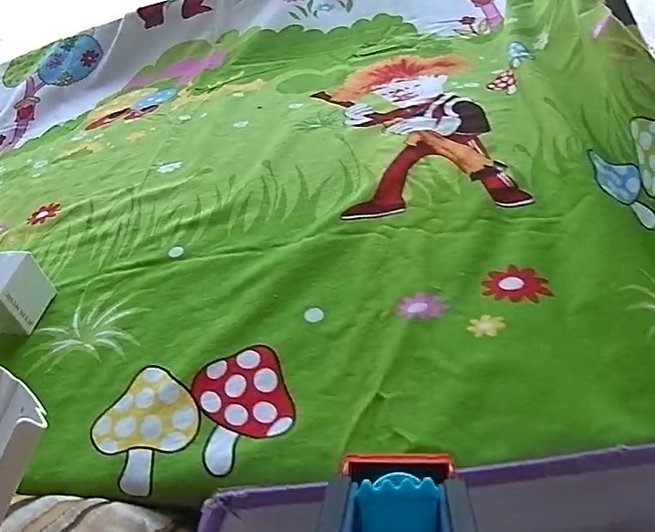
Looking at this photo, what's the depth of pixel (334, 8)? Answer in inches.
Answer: ~25.0 in
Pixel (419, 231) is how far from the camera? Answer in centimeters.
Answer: ~33.3 cm
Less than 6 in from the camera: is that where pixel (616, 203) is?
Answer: nope
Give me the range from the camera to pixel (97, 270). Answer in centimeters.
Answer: ~37.7 cm
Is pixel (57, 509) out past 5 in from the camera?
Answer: yep
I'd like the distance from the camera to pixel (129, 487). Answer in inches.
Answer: ~9.8 in
